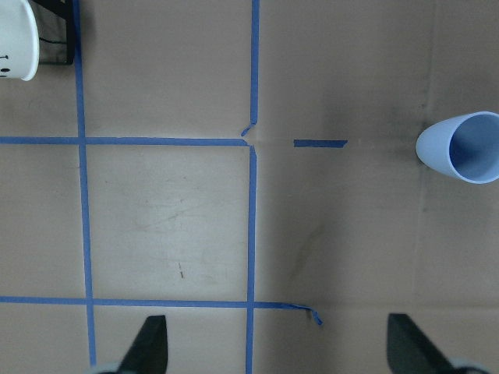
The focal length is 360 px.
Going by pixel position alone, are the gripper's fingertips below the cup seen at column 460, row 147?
Yes.
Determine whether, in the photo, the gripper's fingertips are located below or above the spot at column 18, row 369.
The gripper's fingertips appear above the spot at column 18, row 369 in the photo.
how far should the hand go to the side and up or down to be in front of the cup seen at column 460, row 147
Needs 26.7 cm to the right and 7.8 cm up to point at the cup seen at column 460, row 147.
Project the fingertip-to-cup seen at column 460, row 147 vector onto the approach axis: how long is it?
About 33.0 cm along the axis.
